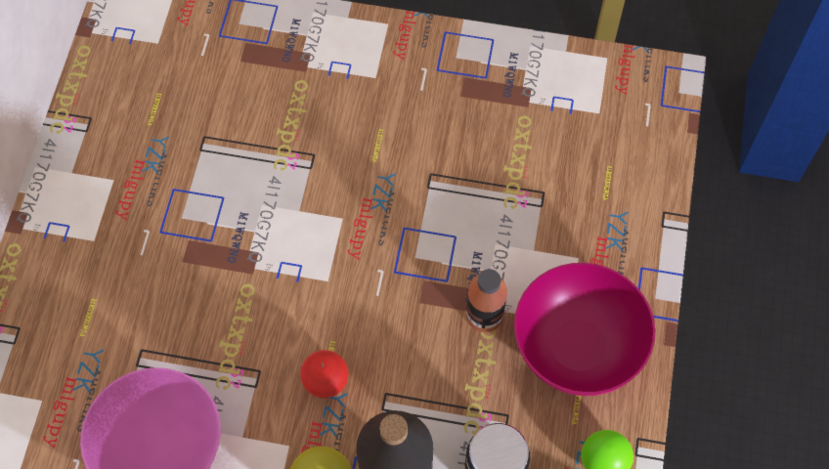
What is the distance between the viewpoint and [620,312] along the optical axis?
175.1 cm

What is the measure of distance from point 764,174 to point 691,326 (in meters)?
0.412

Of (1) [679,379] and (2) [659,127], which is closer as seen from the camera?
(2) [659,127]

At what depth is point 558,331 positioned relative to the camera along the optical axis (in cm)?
176.0

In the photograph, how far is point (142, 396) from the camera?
1.698m

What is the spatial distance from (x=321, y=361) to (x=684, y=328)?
1.264 meters

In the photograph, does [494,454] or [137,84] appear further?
[137,84]

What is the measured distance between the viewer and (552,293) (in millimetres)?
1757

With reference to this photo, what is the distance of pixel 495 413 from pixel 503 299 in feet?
0.516

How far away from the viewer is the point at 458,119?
75.18 inches

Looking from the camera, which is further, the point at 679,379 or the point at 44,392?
the point at 679,379

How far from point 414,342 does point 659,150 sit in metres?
0.471

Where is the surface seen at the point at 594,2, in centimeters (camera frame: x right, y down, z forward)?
(43.7, -56.3, 309.8)

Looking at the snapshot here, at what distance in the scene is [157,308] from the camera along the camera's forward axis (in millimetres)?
1780

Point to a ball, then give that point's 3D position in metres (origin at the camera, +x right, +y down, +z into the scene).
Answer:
[607,451], at (0.245, 0.276, 1.624)

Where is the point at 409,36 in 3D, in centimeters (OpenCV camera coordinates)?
(-0.8, -30.6, 197.3)

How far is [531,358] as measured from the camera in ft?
5.635

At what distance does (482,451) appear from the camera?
159.4 cm
